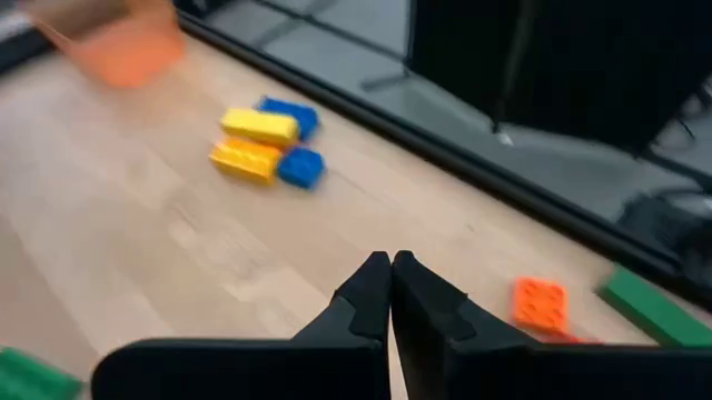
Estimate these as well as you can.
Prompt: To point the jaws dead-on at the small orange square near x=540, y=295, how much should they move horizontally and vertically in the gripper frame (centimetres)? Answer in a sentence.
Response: Pointing the fingers straight at the small orange square near x=540, y=295 calls for a shift of 11.5 cm to the right and 9.0 cm down.

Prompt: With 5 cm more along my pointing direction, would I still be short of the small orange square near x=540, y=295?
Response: Yep

